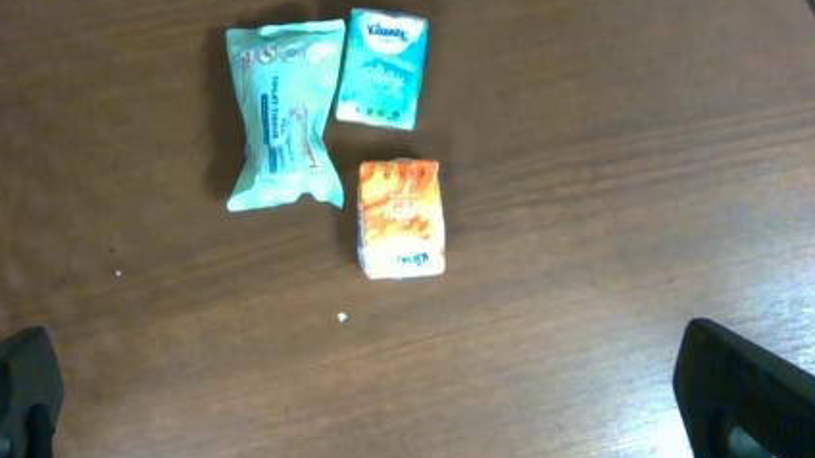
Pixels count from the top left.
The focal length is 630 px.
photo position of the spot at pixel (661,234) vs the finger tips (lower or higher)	higher
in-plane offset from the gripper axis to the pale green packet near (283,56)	left 5.7 cm, down 5.6 cm
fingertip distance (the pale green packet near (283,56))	31.7 cm
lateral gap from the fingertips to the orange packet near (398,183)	right 1.6 cm
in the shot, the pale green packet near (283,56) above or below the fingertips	above
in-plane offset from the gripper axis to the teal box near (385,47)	right 0.7 cm, down 5.6 cm
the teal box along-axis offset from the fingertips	32.5 cm
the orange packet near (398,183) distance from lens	40.7 cm
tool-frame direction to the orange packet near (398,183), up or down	down
